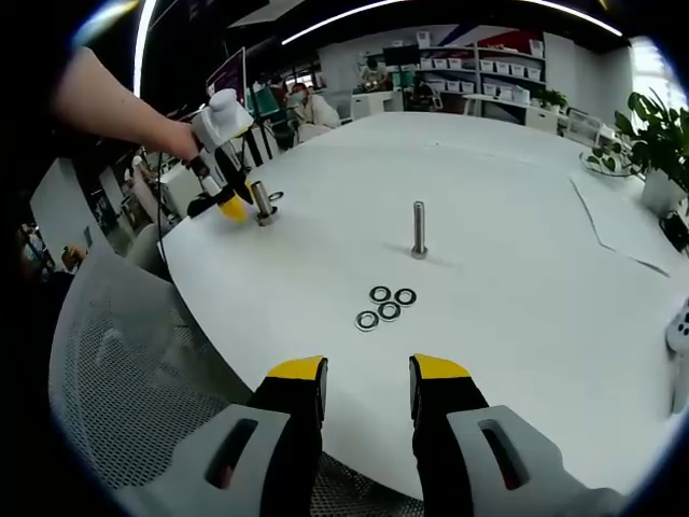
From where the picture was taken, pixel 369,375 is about 15 centimetres away.
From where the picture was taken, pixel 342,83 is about 379 centimetres away.
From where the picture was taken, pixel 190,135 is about 22 centimetres away.
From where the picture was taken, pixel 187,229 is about 42 centimetres away.
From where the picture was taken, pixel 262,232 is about 33 centimetres away.
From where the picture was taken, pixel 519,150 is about 44 centimetres away.
